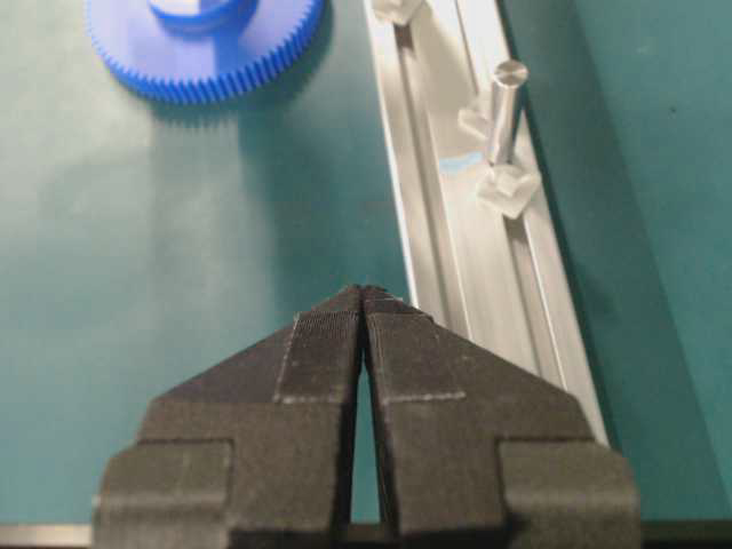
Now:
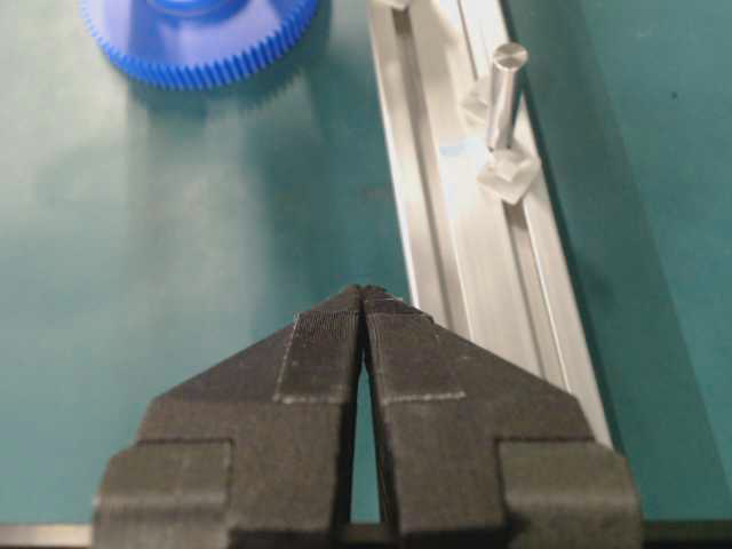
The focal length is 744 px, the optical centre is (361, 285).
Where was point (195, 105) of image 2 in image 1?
[198, 120]
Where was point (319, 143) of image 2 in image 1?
[321, 157]
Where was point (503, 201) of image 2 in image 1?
[504, 216]
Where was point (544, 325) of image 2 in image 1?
[545, 338]
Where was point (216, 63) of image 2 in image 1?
[220, 78]
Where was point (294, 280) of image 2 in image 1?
[296, 293]
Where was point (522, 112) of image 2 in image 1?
[522, 128]
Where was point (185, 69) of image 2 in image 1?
[189, 83]
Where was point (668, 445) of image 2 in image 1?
[668, 458]
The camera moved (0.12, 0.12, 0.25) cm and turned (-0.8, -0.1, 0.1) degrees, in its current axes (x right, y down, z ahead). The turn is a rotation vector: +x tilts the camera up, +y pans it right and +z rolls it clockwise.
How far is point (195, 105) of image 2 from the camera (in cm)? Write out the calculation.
In image 1: (198, 120)
Lens distortion: small
With the camera's turn undone = (198, 120) rotated by (0.8, 0.1, -0.1) degrees = (199, 109)
Parallax in x = 199 - 195 = 4 px, too small to triangulate
Depth by eye ≈ 34.8 cm
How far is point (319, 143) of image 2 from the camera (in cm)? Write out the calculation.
In image 1: (321, 157)
Lens distortion: small
With the camera's turn undone = (321, 157) rotated by (0.8, 0.1, -0.1) degrees = (322, 146)
Parallax in x = 322 - 319 = 3 px, too small to triangulate
Depth by eye ≈ 33.3 cm
